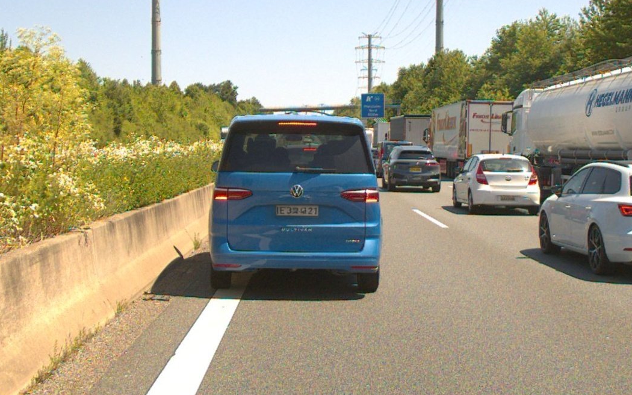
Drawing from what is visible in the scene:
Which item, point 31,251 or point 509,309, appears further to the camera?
point 509,309

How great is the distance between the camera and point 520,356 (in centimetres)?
746

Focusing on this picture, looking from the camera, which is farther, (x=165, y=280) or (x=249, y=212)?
(x=165, y=280)

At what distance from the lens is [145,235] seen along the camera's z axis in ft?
37.1

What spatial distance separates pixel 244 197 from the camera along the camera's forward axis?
1015 cm

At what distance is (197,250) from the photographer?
14.7m

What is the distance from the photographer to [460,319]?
9.05 metres

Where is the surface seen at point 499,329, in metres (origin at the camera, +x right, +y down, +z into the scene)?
(1.61, 1.10, 8.59)

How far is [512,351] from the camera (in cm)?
759

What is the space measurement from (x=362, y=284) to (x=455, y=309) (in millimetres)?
1261

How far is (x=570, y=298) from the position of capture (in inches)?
413

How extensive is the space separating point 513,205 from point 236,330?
17.3 meters

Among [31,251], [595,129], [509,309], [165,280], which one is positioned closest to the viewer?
[31,251]

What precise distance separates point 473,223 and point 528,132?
14.2 meters

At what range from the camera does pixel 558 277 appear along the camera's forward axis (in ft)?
40.3

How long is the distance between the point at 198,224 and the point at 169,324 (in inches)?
306

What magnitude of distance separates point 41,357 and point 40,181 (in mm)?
1968

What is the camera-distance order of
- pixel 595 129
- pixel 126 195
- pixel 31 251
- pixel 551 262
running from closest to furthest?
pixel 31 251, pixel 126 195, pixel 551 262, pixel 595 129

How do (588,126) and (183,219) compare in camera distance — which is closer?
(183,219)

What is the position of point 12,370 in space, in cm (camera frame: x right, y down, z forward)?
(-184, 100, 596)

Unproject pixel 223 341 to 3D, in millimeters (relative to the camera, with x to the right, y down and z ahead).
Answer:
(-743, 1099, 7857)

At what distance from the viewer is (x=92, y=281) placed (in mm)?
8530

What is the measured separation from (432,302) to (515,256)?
4906mm
